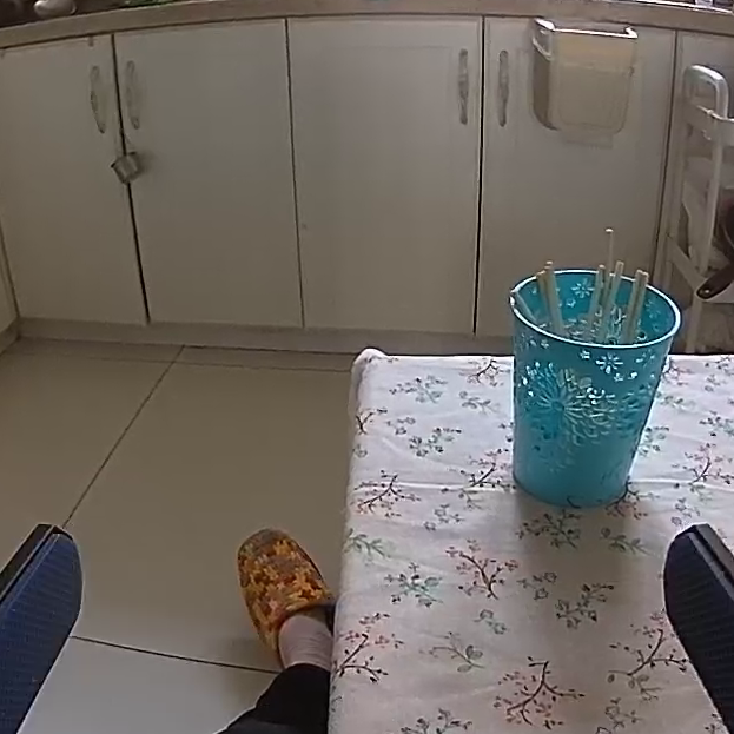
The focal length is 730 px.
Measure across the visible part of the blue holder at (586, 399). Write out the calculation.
Physical size ≈ 10.6 cm
Edge pixels: (514, 389), (653, 400)
Size in the image = √((653 - 514)² + (400 - 389)²) = 139 px
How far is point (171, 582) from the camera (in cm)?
102.5
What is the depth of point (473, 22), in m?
1.233
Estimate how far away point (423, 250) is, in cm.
145.7
